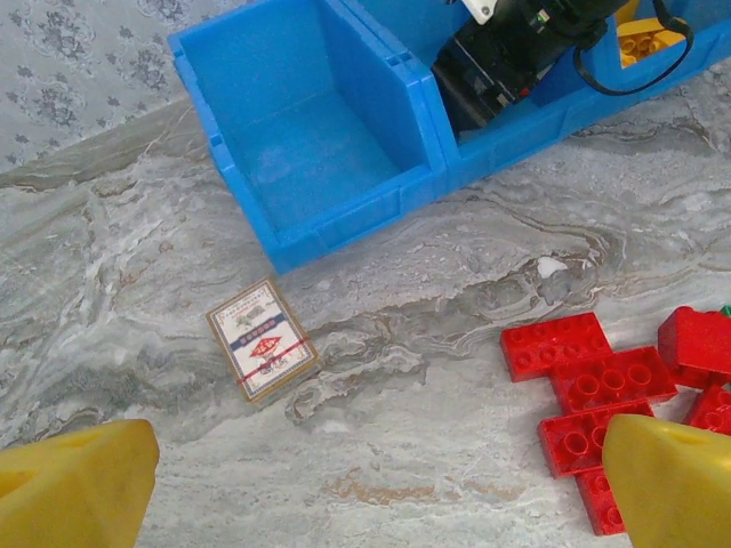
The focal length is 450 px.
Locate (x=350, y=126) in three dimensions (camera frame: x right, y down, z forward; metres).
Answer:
(-0.022, -0.155, 0.466)

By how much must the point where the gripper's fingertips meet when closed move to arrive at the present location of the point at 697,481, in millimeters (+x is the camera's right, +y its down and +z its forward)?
(48, -4, -26)

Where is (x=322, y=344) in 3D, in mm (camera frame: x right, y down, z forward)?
(-37, 53, 344)

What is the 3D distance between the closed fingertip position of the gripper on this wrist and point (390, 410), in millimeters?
224

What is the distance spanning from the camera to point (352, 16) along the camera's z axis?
1.222 ft

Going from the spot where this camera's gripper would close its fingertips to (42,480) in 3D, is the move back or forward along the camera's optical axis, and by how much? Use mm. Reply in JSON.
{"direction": "back", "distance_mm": 27}

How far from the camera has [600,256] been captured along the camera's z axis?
34.4 cm

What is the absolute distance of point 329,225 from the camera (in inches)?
13.12

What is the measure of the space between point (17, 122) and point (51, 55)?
3.81 inches

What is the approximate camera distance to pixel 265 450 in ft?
1.011

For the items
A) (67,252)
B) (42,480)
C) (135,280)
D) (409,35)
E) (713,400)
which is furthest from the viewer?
(409,35)

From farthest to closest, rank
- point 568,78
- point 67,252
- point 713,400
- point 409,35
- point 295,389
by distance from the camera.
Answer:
point 409,35 → point 67,252 → point 568,78 → point 295,389 → point 713,400

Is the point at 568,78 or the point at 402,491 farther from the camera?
the point at 568,78

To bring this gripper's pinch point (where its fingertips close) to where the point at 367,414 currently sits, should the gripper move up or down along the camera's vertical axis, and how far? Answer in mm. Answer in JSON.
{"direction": "down", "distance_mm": 62}

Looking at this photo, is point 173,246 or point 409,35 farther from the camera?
point 409,35

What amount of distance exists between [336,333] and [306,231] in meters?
0.082

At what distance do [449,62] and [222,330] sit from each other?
260mm

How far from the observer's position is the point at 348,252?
0.385m

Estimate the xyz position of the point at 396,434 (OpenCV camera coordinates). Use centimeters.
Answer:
(1.7, 10.7, 29.9)

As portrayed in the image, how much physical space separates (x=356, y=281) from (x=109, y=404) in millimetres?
216

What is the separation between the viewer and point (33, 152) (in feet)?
1.808

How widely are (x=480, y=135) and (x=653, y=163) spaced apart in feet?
0.490

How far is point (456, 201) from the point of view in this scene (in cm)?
39.5

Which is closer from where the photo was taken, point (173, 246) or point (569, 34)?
point (569, 34)

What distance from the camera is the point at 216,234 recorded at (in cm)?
42.0

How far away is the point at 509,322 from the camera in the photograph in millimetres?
328

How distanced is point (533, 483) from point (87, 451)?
264mm
